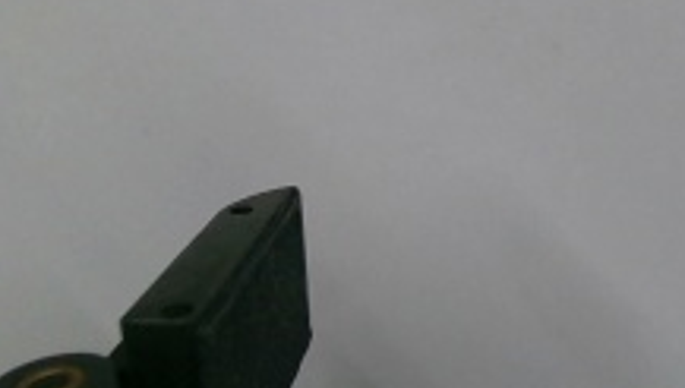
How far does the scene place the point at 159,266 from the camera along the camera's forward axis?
0.496 ft

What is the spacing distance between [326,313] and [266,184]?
0.034 m

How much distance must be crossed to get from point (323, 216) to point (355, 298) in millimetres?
21

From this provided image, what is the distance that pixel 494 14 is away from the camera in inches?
8.29

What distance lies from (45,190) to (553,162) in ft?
0.409

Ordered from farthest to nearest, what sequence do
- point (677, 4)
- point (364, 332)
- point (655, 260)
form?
point (677, 4) > point (655, 260) > point (364, 332)

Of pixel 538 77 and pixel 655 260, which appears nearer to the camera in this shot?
pixel 655 260

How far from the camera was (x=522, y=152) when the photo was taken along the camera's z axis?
0.187 m

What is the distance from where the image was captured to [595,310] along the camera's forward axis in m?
0.167

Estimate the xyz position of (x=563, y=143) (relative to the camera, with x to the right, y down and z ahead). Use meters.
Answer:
(0.064, -0.015, 0.191)

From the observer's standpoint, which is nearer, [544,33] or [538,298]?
[538,298]

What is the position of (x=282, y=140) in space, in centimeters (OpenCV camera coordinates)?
(-1.4, -1.3, 17.2)

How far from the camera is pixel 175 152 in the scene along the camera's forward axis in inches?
6.50

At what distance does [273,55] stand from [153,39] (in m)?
0.029

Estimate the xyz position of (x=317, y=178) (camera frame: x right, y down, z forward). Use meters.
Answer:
(-0.005, -0.004, 0.169)

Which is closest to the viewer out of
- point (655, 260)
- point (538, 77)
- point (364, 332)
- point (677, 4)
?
point (364, 332)

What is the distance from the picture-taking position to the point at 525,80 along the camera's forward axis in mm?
200

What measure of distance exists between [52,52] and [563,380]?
5.56 inches

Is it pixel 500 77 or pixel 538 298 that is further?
pixel 500 77

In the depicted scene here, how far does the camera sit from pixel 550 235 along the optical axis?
0.576 ft

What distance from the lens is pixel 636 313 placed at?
16.9 cm

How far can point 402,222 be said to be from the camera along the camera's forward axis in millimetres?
168

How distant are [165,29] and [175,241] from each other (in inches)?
2.28
